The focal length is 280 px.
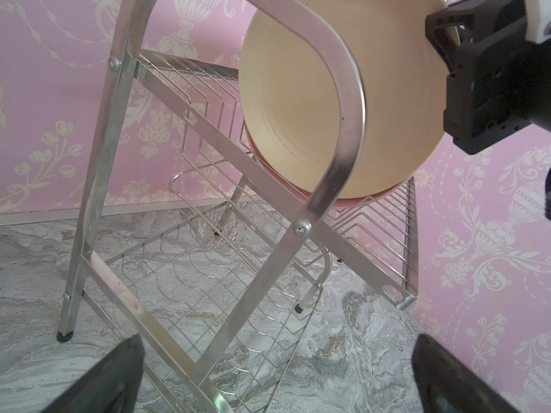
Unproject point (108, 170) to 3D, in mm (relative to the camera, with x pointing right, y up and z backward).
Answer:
(-136, 28, -227)

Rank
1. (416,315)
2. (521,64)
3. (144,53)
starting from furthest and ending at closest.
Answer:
(416,315), (144,53), (521,64)

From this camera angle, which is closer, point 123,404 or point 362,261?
point 123,404

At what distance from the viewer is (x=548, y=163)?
61.0cm

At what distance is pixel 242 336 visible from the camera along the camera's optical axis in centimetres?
47.3

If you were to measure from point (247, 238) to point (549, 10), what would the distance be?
0.592 m

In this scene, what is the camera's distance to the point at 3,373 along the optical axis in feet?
0.987

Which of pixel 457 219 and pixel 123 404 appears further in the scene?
pixel 457 219

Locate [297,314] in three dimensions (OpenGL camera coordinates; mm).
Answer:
(44, -202, -569)

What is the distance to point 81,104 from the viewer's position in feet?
1.295

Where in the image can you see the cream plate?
[313, 90]

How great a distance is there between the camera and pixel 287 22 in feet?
0.417

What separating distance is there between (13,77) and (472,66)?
46.6 cm

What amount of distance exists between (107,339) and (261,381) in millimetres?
224

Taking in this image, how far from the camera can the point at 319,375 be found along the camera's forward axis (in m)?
0.493

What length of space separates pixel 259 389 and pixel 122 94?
409 millimetres

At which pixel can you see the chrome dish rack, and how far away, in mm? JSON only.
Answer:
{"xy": [142, 77], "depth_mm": 190}

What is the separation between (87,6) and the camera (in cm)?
32.6

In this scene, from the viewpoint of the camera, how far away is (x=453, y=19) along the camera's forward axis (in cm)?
17.2
